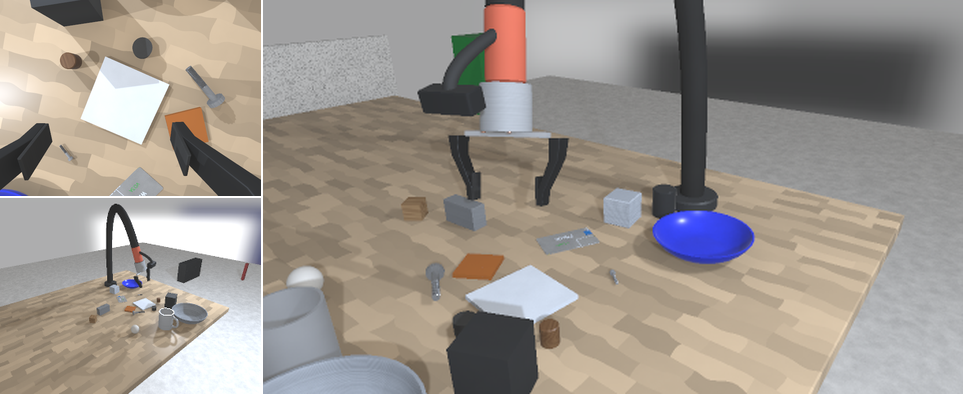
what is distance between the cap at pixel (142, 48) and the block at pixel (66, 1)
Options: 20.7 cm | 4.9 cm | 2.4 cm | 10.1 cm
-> 10.1 cm
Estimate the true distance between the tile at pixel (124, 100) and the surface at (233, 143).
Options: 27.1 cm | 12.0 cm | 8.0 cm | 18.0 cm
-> 18.0 cm
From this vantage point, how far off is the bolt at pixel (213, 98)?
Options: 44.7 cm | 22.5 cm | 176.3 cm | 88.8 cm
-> 22.5 cm
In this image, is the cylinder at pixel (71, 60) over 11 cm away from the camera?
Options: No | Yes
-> Yes
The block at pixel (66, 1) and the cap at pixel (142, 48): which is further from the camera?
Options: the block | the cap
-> the cap
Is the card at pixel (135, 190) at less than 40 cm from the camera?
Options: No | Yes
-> Yes
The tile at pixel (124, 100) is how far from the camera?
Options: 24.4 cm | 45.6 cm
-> 24.4 cm
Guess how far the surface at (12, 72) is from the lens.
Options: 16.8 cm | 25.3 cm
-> 25.3 cm
